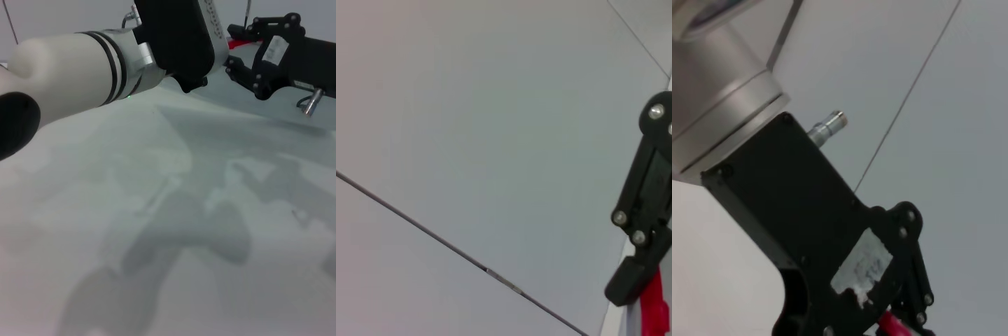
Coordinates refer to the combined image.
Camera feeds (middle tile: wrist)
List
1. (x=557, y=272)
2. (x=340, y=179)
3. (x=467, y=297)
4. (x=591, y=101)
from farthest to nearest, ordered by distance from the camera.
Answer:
(x=591, y=101) > (x=557, y=272) > (x=467, y=297) > (x=340, y=179)

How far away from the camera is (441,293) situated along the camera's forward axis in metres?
0.350

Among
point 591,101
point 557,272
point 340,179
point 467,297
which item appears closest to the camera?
point 340,179

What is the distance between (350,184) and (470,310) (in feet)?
0.474

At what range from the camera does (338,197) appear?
0.313 meters

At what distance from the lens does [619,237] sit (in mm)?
485

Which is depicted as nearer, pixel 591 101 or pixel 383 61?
pixel 383 61

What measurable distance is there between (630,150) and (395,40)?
303 mm

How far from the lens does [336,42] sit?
1.062 feet

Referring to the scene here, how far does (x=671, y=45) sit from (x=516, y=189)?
1.155 ft

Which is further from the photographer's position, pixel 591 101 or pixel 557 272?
pixel 591 101

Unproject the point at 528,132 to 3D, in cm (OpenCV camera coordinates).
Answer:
(2.5, -3.5, 42.4)

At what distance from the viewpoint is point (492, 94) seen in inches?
15.86

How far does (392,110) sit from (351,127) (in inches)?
1.42

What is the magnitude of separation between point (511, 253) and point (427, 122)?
142 millimetres

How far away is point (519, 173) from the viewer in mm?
410

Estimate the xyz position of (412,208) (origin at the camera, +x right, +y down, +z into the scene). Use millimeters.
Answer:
(-73, 33, 344)

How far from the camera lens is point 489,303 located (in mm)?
375

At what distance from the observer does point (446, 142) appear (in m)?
0.369

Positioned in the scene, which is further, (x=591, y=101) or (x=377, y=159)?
(x=591, y=101)

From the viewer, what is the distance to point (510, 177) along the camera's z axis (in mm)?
404

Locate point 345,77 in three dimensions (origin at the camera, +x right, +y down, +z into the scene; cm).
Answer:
(-11.8, -6.7, 32.5)

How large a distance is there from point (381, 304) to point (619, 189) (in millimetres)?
294
